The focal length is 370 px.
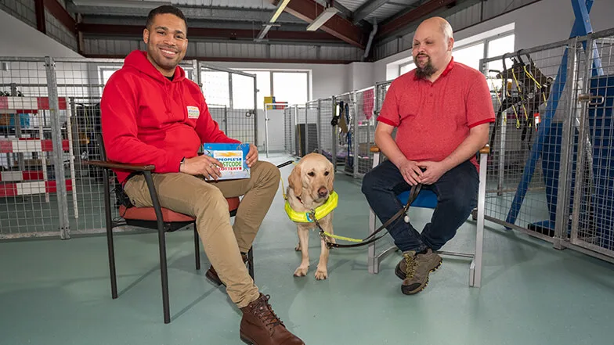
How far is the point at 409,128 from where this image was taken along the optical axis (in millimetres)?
2326

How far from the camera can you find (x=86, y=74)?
38.5 feet

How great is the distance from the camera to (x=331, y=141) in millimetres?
8695

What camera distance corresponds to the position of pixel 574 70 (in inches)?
110

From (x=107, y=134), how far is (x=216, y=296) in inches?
42.6

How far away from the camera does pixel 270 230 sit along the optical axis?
360 cm

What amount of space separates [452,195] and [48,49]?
414 inches

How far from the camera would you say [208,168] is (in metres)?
1.87

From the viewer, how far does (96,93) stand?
11305 millimetres

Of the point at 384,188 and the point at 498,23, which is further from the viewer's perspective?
the point at 498,23

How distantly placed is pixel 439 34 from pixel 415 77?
0.28 meters

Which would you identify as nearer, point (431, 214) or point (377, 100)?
point (431, 214)

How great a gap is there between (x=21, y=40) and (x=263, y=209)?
333 inches

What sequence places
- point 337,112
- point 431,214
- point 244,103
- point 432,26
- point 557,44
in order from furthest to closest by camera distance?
point 244,103
point 337,112
point 431,214
point 557,44
point 432,26

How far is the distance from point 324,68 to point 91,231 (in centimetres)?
1177

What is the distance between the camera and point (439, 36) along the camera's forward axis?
2184 mm

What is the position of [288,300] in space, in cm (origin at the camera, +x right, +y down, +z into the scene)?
(-10, 73, 210)

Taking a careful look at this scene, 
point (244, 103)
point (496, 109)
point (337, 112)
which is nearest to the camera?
point (496, 109)

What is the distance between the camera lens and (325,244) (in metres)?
2.42

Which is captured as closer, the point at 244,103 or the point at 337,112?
the point at 337,112

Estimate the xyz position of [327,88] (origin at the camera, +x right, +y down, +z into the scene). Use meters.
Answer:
(0.80, -3.25, 14.16)

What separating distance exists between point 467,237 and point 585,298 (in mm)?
1185

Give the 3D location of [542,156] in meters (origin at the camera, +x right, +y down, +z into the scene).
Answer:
(2.06, -0.14, 3.22)
